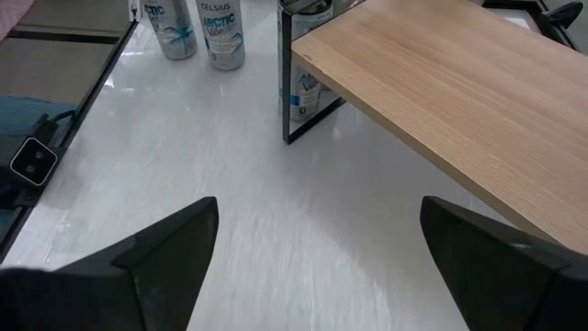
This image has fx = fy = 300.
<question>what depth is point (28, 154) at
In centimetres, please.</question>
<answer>32.2 cm.</answer>
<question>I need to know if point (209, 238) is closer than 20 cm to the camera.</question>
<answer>Yes.</answer>
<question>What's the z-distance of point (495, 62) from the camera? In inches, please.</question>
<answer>10.4 in.</answer>
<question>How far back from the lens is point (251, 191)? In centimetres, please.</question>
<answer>35.6 cm.</answer>
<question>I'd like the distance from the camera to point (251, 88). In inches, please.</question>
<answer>17.5 in.</answer>
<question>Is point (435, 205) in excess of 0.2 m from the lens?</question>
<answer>No.</answer>
